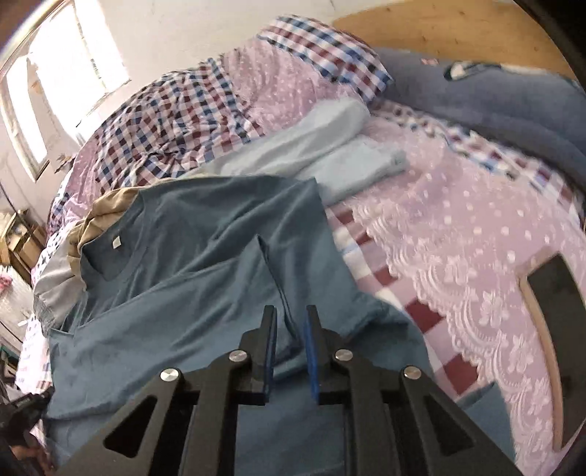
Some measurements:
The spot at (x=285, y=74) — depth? 18.1 inches from the camera.
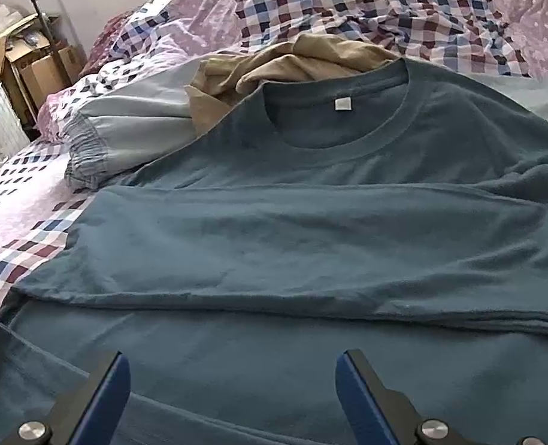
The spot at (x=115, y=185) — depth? 16.2 inches from the camera.
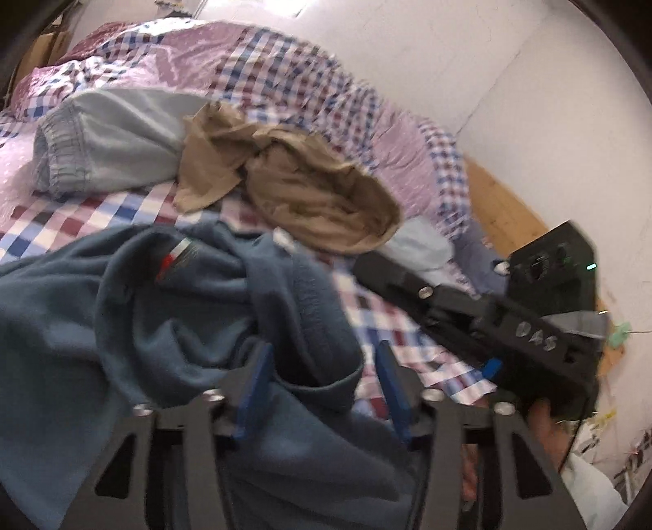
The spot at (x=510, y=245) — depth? 35.0 inches from the camera.
